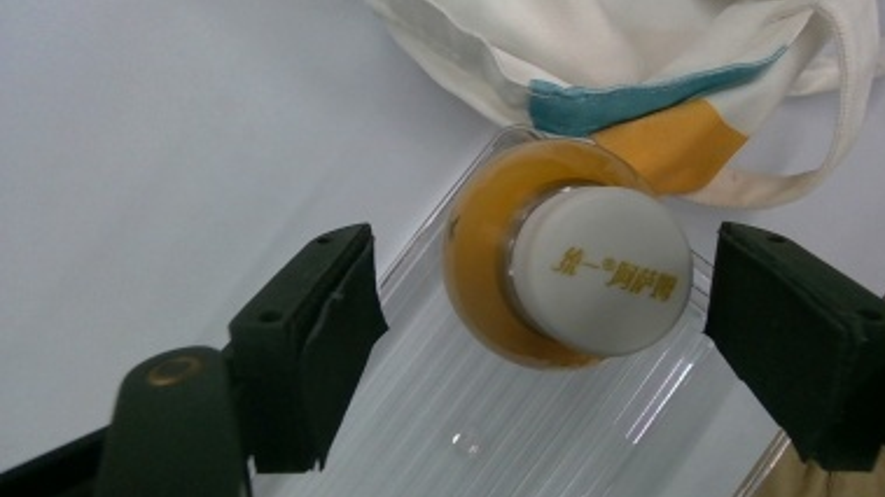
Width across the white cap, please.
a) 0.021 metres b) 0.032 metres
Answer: b
